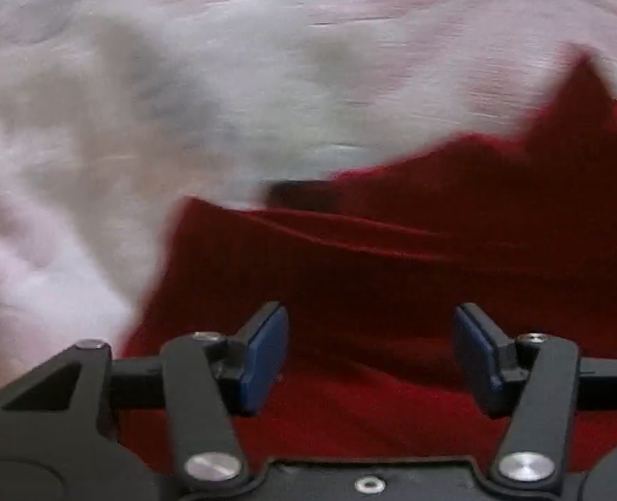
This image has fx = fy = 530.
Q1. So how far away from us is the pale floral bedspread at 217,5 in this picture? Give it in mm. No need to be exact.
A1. The camera is separated from the pale floral bedspread at 217,5 by 378 millimetres.

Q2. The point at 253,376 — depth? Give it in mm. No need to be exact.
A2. The camera sees the point at 253,376 at a depth of 107 millimetres.

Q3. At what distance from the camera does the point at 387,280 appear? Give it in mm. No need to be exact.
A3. By my estimate, the point at 387,280 is 216 millimetres from the camera.

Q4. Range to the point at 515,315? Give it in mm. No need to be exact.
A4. Along the camera's viewing axis, the point at 515,315 is 211 millimetres out.

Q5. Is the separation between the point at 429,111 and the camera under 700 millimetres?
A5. Yes

